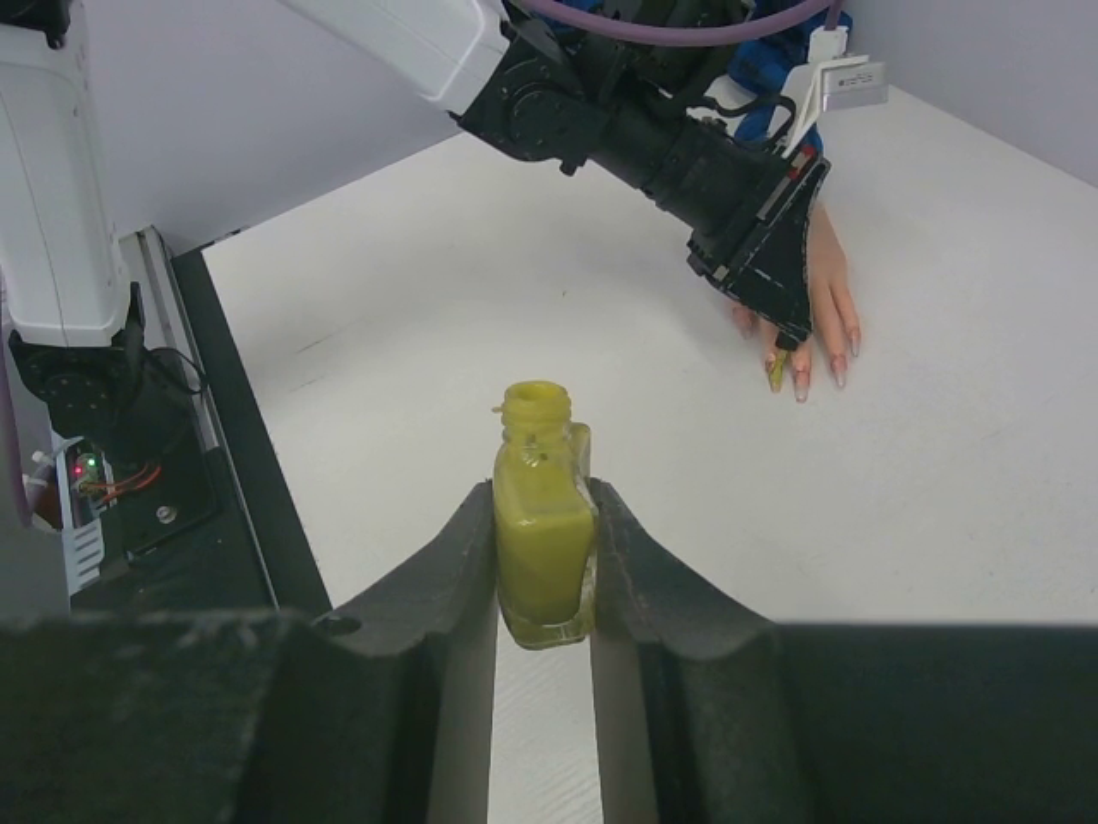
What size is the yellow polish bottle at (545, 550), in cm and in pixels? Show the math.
Actual span ≈ 4.8 cm
Edges: (545, 383), (545, 648)
Span in the image = 648 - 383 = 265 px
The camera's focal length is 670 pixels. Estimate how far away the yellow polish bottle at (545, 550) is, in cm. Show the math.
Distance from the camera = focal length * actual span / span in the image = 670 * 4.8 / 265 = 12.1 cm
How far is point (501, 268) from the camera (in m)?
0.61
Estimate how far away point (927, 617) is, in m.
0.39
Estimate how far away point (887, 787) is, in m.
0.03
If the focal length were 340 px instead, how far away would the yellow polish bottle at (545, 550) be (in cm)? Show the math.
Distance from the camera = focal length * actual span / span in the image = 340 * 4.8 / 265 = 6.2 cm
